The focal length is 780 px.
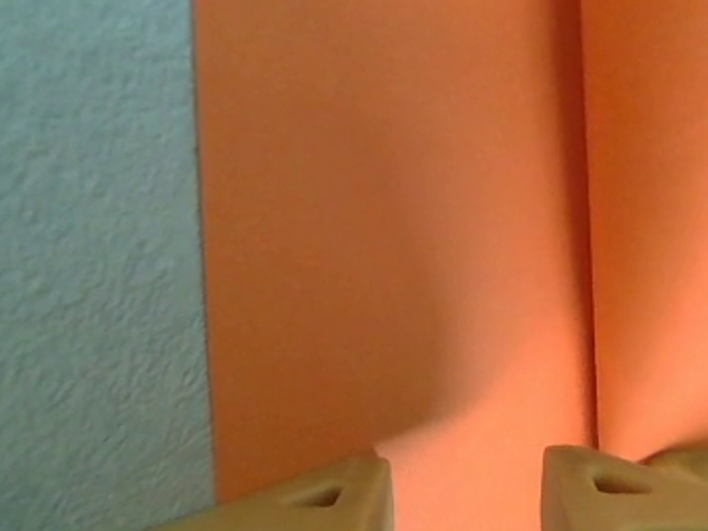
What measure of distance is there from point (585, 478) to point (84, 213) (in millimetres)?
56

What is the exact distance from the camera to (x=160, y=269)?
0.214 ft

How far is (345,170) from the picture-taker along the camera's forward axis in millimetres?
72

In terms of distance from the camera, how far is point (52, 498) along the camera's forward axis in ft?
0.226

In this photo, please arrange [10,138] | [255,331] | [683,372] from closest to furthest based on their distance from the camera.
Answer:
1. [10,138]
2. [255,331]
3. [683,372]

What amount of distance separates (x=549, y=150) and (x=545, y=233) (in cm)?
1.2

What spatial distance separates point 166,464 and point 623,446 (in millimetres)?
77

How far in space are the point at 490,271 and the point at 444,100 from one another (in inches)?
0.98

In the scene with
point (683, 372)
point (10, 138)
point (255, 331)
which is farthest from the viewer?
point (683, 372)

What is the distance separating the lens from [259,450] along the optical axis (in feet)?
0.268

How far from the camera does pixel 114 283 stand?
0.063 metres

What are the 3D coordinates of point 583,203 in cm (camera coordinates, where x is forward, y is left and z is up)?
(9.8, -3.0, 0.8)

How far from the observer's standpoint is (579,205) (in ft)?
0.322

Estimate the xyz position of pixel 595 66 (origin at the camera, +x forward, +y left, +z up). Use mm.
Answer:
(84, -27, 22)

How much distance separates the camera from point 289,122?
6.6cm

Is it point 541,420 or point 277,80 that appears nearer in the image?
point 277,80

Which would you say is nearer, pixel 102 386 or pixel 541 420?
pixel 102 386

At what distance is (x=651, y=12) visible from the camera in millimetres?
75

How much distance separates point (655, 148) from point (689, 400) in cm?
4.5

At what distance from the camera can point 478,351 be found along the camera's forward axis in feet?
0.322

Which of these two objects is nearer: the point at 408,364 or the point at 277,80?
the point at 277,80

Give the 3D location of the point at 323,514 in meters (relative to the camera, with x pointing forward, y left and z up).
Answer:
(0.078, 0.003, -0.024)

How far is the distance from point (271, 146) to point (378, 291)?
0.023m
